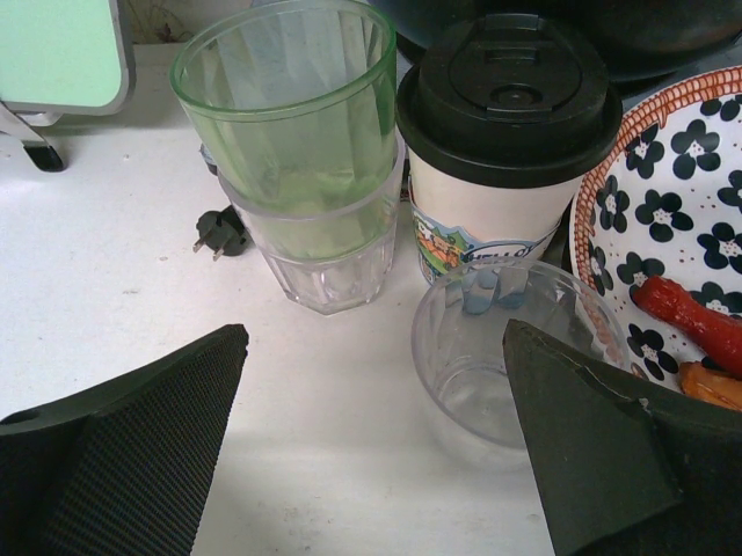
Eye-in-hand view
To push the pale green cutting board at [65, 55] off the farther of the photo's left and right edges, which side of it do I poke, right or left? left
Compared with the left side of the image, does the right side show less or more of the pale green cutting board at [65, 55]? less
